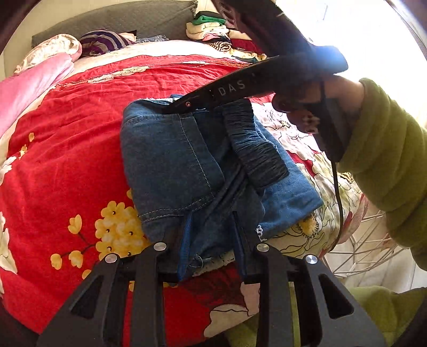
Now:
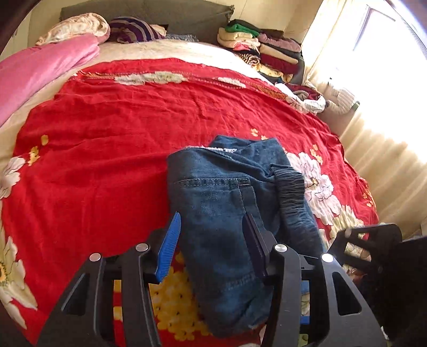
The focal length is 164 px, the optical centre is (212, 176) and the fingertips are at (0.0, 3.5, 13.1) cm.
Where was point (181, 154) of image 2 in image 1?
[129, 106]
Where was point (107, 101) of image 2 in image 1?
[80, 95]
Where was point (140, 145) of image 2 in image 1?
[106, 118]
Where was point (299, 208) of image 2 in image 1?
[249, 130]
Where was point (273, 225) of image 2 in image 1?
[220, 148]
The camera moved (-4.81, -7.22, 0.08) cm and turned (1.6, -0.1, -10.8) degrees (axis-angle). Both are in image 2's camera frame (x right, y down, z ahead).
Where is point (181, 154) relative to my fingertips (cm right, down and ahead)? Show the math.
Match in image 1: (129, 106)
Lens distortion: too large to triangulate
Depth ≈ 16.5 cm
Right of the camera = (x − centre x) × depth ÷ focal length = (181 − 212) × 16.5 ÷ 164 = -3.1 cm
Down from the camera = (y − centre y) × depth ÷ focal length = (154 − 176) × 16.5 ÷ 164 = -2.2 cm
From the fingertips = (right, down, depth) − fingertips = (-3.1, -2.2, 16.5) − (0.0, 3.5, 13.1) = (-3.1, -5.7, 3.4) cm
Between the fingers? no
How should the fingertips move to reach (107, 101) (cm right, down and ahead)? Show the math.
Match in image 1: (80, 95)
Lens distortion: too large to triangulate
Depth ≈ 22.7 cm
Right of the camera ≈ -18.6 cm
Down from the camera ≈ -13.2 cm
From the fingertips = (right, down, depth) − fingertips = (-18.6, -13.2, 22.7) − (0.0, 3.5, 13.1) = (-18.6, -16.7, 9.6) cm
Between the fingers? no
